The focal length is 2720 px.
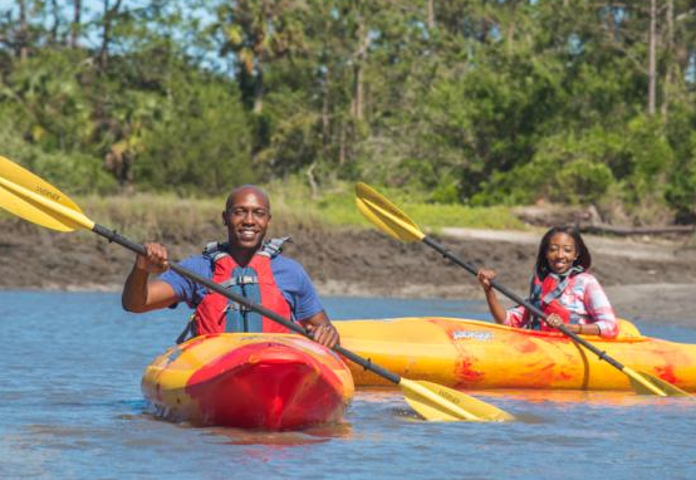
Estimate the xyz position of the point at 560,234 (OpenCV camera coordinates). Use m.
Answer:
(1.31, -0.03, 16.69)

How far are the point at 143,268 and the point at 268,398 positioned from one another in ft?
2.71

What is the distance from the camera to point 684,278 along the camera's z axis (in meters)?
41.0

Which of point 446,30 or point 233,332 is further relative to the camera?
point 446,30

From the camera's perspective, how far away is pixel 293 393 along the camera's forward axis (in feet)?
38.6

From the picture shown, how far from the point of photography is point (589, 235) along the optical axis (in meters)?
44.3

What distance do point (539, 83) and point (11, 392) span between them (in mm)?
41641

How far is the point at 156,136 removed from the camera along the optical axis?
189 ft

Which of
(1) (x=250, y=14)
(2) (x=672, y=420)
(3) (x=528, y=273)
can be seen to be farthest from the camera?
(1) (x=250, y=14)

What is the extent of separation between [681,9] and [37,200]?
1989 inches

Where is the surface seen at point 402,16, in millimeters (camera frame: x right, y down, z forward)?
(1399, -5710, 69567)

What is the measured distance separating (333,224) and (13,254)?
17.6 ft

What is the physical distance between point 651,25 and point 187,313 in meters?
25.2

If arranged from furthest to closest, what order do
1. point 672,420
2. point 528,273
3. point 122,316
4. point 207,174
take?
point 207,174 > point 528,273 > point 122,316 > point 672,420

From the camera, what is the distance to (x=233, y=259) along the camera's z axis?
12.5 m

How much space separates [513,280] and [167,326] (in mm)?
12668

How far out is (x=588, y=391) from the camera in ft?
56.8

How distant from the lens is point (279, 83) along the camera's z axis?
228ft

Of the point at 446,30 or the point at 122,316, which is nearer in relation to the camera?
the point at 122,316

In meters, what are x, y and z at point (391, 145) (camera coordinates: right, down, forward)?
(0.98, -2.15, 61.66)

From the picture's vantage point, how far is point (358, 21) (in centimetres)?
6758

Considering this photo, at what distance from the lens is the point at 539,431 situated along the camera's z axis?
13.4 metres

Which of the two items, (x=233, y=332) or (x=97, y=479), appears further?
(x=233, y=332)
